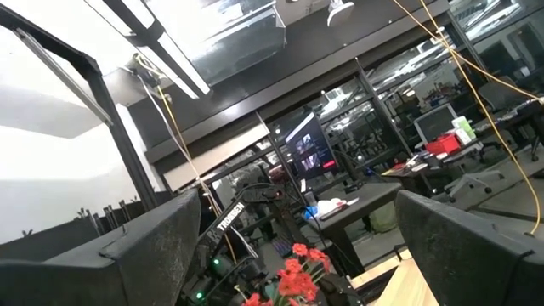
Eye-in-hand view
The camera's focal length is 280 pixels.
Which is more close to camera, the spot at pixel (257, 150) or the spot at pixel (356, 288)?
the spot at pixel (356, 288)
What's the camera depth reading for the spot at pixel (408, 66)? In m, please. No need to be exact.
approx. 3.6 m
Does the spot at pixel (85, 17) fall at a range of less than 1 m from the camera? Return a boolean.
false
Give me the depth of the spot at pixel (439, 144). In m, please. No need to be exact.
approx. 2.3 m
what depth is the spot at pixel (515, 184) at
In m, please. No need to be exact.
approx. 2.9 m
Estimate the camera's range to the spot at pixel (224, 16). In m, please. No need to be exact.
approx. 2.6 m
